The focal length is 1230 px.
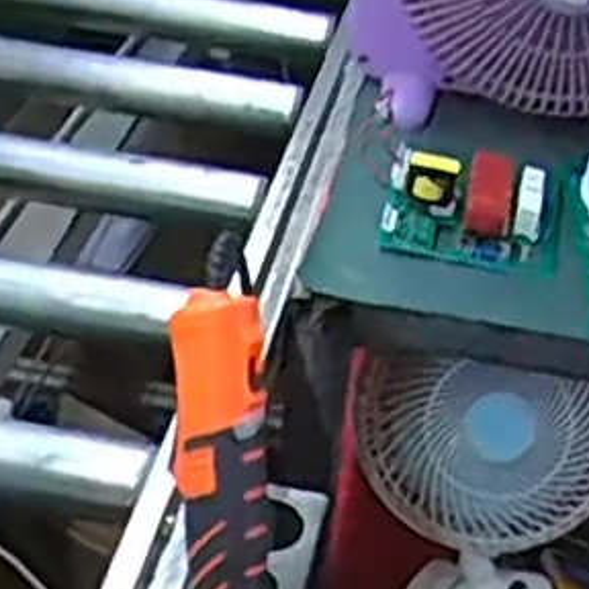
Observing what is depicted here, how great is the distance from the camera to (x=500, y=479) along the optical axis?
3.054ft

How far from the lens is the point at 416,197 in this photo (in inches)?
32.80

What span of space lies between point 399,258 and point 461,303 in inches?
2.12

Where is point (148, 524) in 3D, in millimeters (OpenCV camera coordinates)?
(-77, 122, 665)

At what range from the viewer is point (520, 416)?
0.91 metres

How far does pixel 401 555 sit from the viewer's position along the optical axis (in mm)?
1029

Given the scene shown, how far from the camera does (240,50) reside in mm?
1242

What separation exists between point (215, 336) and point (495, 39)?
36.9 centimetres

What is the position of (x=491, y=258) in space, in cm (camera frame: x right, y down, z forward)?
(13.0, -2.3, 80.1)

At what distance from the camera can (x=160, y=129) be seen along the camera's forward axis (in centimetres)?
110.7

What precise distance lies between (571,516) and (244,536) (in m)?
0.42

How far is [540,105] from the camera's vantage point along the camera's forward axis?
0.89 metres

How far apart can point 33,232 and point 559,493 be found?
2.187 feet

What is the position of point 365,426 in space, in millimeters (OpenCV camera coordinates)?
(56, 103, 968)

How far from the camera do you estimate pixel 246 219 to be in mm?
942

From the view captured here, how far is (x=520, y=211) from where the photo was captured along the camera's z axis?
81.8 centimetres
